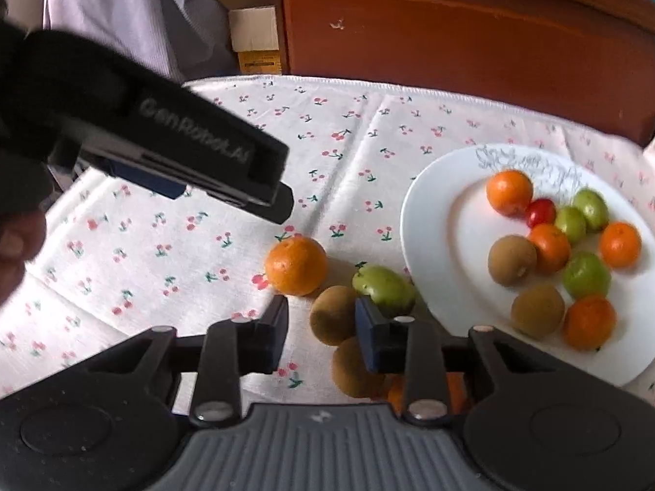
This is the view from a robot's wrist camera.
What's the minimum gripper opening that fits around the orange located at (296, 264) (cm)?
I'd say 3.4 cm.
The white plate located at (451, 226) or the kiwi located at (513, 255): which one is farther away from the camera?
The white plate is the more distant one.
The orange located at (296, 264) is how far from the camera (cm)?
18.6 cm.
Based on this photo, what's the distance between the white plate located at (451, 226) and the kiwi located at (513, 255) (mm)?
Around 51 mm, point to point.
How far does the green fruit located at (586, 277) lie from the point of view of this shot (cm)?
Around 16.0 cm.
